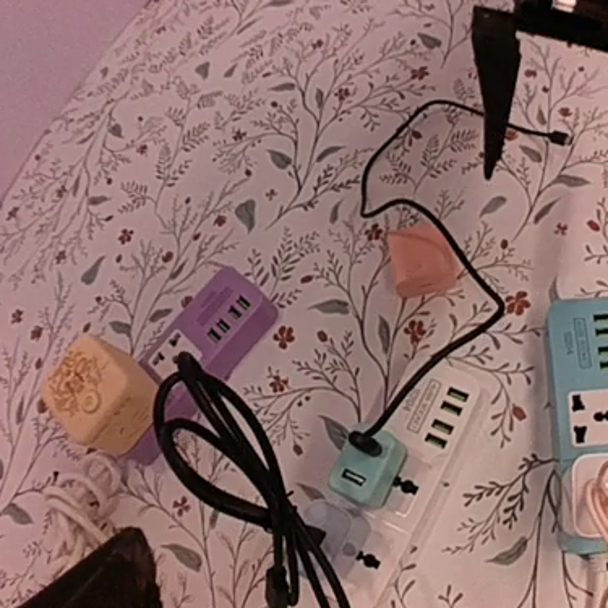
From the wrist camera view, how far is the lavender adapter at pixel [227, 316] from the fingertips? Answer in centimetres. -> Roughly 31.0 cm.
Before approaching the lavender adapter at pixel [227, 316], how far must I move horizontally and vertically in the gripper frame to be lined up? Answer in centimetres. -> Left by 11.4 cm / down by 9.4 cm.
